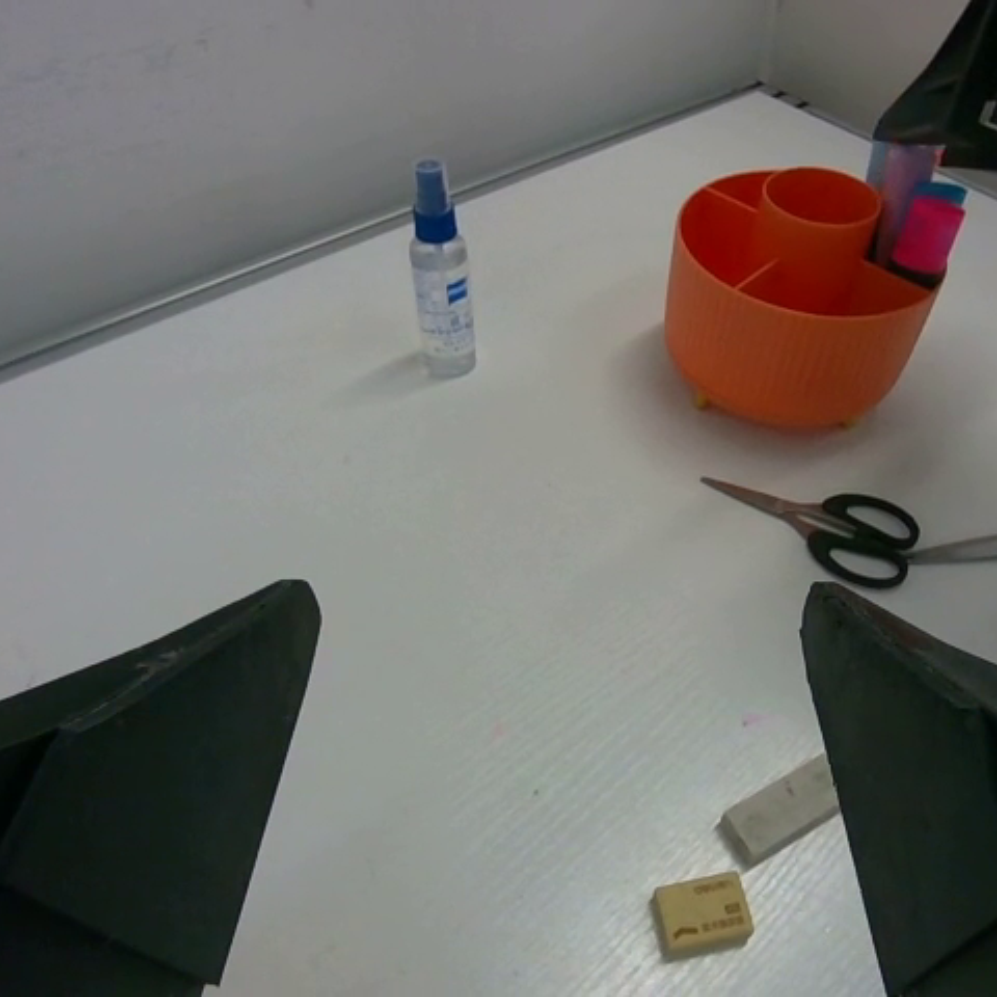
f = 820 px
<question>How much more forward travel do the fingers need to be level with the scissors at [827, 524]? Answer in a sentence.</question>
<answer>The remaining forward travel before the fingers are even with the scissors at [827, 524] is 0.183 m.</answer>
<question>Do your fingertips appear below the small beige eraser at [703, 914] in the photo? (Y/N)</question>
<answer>N.</answer>
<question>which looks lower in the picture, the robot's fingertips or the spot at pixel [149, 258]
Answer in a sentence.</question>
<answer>The robot's fingertips are lower in the picture.</answer>
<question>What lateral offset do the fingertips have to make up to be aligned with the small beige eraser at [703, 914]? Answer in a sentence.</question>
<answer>To be in line with the small beige eraser at [703, 914], the fingertips should slide 0.048 m right.</answer>
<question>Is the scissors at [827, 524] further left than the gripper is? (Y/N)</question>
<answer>N</answer>
